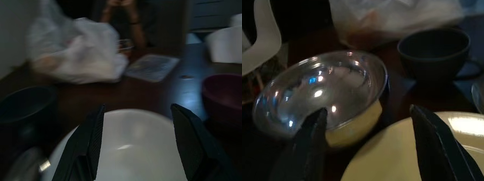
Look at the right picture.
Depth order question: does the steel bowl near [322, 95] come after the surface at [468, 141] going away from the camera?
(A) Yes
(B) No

A

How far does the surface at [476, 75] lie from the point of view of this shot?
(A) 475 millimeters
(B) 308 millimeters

B

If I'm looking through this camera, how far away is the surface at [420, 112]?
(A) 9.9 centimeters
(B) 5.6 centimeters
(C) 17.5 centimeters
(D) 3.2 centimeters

A

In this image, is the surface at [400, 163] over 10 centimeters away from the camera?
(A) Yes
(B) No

A

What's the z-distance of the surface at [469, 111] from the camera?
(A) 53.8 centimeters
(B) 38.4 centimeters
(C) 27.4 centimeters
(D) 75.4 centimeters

C

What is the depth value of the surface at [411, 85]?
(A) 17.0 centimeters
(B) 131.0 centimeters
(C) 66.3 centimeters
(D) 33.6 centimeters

D

